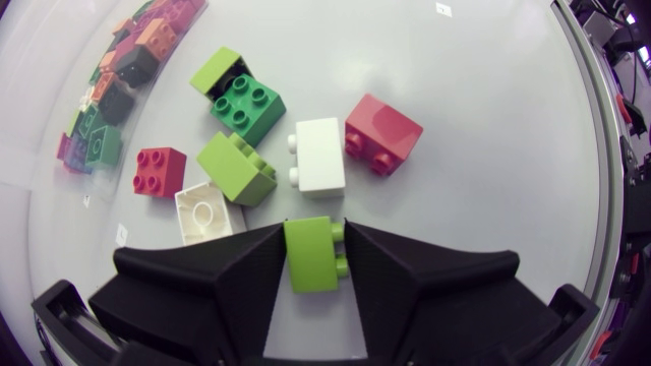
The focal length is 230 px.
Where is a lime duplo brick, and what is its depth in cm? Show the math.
Location: (312, 266)
Edges: (286, 258), (335, 252)
Apparent size = sqrt((335 - 286)^2 + (258 - 252)^2) = 49 px
Real size: about 2.0 cm
Distance from the camera = focal length * real size / apparent size = 230 * 2.0 / 49 = 9.4 cm
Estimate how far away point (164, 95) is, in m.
0.159
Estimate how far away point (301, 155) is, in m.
0.098
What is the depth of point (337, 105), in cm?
13.6
